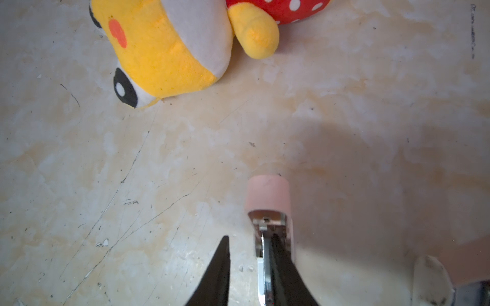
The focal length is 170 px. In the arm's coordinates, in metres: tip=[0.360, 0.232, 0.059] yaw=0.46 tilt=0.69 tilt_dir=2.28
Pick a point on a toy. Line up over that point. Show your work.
Toy: at (171, 39)
Where the gripper would land: (258, 227)
Error right in the image ≈ -0.042 m
Error up in the image ≈ 0.113 m
Image right, in the arm's axes = (cos(yaw), sin(yaw)) = (cos(0.46), sin(0.46)) = (0.896, 0.444)
Image up, in the arm's axes = (-sin(yaw), cos(yaw)) = (-0.444, 0.896)
Move = error right × image right + error up × image up = -0.042 × (0.896, 0.444) + 0.113 × (-0.444, 0.896) = (-0.088, 0.083) m
Target = tip + move = (0.360, 0.232) + (-0.088, 0.083) = (0.272, 0.315) m
Length of the move = √((-0.088)² + 0.083²) = 0.121 m
Lined up already (within 0.02 m)? 0.121 ≥ 0.02, so no
